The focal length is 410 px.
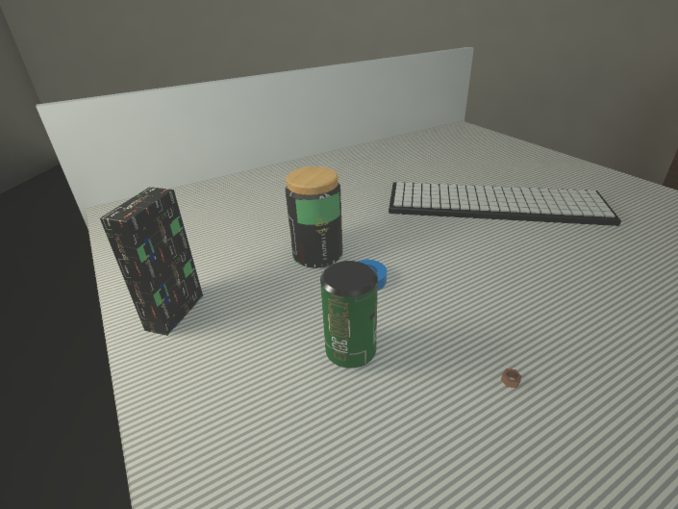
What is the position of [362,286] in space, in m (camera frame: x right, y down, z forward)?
(0.025, 0.035, 0.455)

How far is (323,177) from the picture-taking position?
0.636 metres

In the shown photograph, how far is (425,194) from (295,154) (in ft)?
1.335

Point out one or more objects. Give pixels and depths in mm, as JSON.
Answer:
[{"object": "nut", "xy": [511, 374], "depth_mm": 494}, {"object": "can", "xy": [349, 313], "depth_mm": 461}, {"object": "keyboard", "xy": [502, 203], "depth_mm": 829}, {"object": "jar", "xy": [314, 216], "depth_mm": 633}]

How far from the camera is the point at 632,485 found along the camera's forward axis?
0.388 meters

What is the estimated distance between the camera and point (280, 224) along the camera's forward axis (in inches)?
32.39

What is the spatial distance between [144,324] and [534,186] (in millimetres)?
832

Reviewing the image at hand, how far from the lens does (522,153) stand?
1099mm

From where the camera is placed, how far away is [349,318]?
466mm

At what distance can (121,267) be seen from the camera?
0.522 meters

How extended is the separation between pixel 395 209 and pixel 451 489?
54.2 cm

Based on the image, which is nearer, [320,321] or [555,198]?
[320,321]

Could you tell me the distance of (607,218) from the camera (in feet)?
2.528

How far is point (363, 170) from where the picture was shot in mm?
1036

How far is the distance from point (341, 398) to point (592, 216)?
2.019 feet

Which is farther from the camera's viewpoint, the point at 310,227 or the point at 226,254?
the point at 226,254

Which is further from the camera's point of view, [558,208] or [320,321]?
[558,208]

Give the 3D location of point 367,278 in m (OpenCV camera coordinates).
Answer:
(0.032, 0.027, 0.466)
